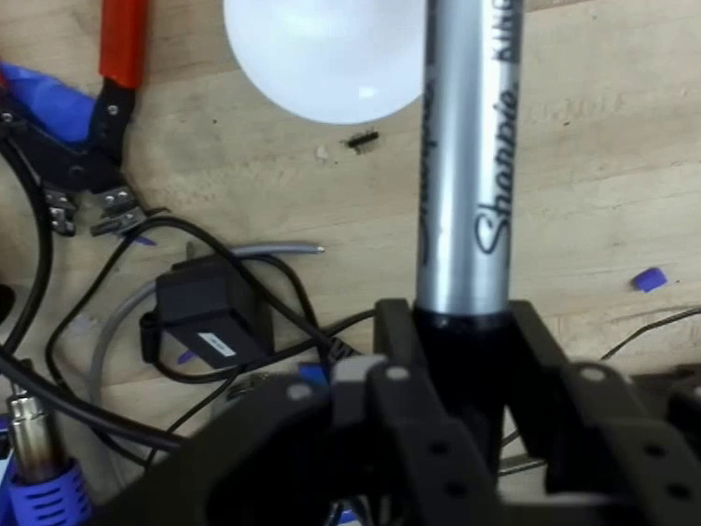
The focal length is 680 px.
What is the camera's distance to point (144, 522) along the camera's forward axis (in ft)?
0.29

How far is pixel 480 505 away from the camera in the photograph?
0.09 metres

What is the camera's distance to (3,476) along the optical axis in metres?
0.40

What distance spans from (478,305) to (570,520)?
0.208 ft

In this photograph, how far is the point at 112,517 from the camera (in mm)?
89

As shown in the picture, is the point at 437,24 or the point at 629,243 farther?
the point at 629,243

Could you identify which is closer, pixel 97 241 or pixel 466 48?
pixel 466 48

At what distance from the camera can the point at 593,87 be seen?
317mm

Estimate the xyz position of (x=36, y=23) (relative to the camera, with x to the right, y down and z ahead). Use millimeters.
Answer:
(-131, -100, 284)

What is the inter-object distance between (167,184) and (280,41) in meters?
0.14

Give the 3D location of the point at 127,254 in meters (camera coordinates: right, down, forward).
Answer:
(-0.119, -0.005, 0.361)

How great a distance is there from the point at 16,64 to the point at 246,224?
0.416 ft

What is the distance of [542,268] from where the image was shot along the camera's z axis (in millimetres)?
385

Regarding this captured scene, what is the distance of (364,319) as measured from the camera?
39.6cm

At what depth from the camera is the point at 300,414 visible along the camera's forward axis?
112 millimetres

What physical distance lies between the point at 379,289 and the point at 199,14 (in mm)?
175

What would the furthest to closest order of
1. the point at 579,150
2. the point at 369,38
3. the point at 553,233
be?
the point at 553,233
the point at 579,150
the point at 369,38

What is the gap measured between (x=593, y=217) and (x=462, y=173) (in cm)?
24.2

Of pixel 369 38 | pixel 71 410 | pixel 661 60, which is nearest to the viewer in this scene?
pixel 369 38

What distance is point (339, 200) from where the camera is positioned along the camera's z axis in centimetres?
34.8

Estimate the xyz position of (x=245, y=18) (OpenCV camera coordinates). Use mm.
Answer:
(-32, -74, 209)

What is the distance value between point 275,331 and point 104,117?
15.9cm

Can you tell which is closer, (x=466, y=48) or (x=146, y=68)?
(x=466, y=48)
